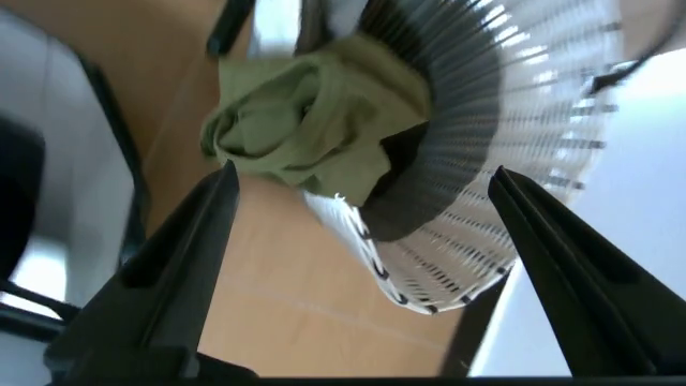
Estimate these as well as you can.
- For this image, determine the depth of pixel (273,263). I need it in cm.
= 68.8
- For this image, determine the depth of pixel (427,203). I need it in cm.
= 49.2
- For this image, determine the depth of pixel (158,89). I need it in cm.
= 59.1
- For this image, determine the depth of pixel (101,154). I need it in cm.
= 40.1
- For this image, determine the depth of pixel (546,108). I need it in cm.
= 39.9
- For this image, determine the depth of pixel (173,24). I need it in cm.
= 58.2
